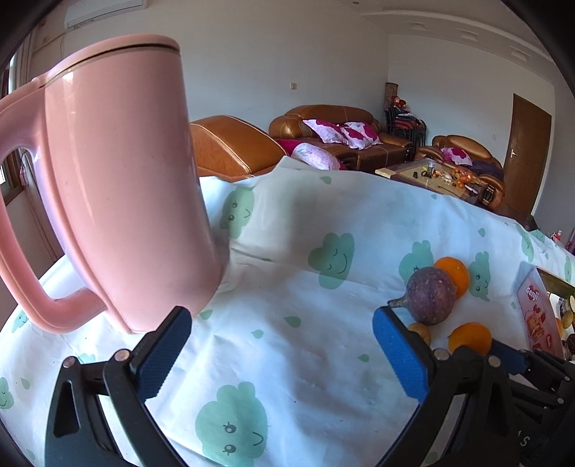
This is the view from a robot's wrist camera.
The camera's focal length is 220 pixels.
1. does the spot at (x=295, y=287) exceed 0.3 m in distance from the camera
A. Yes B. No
B. No
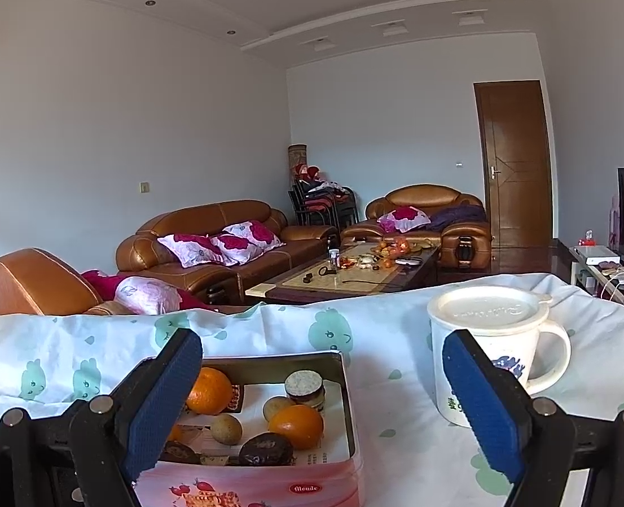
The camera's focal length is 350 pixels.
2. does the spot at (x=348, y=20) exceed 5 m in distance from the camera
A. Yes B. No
B. No
